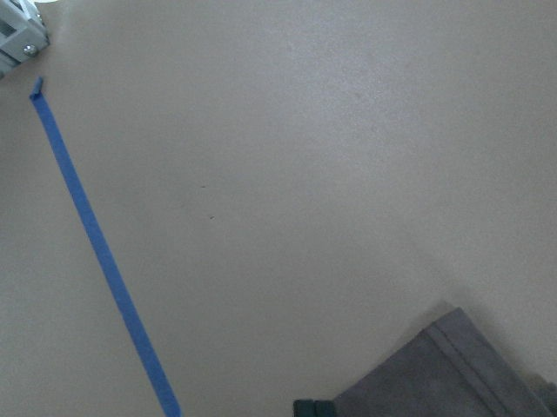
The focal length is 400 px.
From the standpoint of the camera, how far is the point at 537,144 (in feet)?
0.72

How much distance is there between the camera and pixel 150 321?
0.24 m

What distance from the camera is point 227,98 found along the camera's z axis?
266 mm

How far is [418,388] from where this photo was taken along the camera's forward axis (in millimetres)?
200

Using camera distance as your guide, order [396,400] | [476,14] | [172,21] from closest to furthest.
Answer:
[396,400] → [476,14] → [172,21]

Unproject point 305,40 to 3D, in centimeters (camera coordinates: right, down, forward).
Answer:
(1.7, -11.0, 26.4)

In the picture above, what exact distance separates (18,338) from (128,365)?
0.08 m

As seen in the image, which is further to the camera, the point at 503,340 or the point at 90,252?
the point at 90,252

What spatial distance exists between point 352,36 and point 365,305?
168 mm

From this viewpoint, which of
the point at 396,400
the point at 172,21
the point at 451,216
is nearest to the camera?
the point at 396,400

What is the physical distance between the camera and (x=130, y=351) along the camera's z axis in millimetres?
242

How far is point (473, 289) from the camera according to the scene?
21.1 centimetres

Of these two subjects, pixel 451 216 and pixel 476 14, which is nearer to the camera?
pixel 451 216

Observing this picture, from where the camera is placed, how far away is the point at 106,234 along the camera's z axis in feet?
0.86

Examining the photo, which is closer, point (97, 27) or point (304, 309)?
point (304, 309)

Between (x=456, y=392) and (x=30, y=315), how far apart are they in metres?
0.26

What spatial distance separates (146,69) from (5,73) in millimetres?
118

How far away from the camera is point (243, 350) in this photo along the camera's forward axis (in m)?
0.23

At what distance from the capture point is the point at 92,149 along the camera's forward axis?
0.28m

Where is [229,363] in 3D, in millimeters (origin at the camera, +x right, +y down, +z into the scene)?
(-29, 89, 228)

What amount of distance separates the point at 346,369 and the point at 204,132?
16.8 cm

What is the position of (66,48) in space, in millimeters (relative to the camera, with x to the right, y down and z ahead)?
(-162, -121, 305)

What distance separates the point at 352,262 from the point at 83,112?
217 mm
